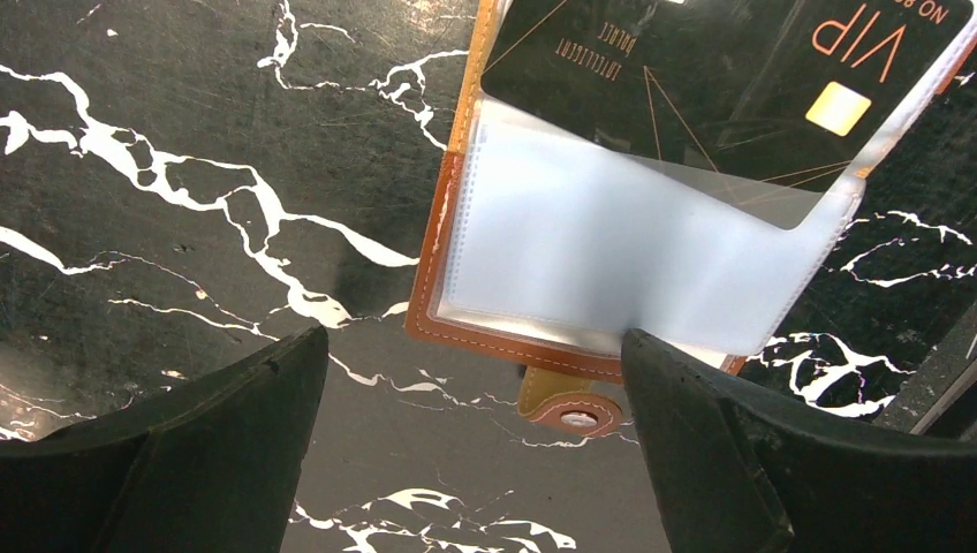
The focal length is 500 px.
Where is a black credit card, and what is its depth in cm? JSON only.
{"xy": [748, 89], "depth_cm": 10.9}
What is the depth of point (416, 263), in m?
0.148
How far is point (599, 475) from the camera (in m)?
0.181
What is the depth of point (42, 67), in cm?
12.9
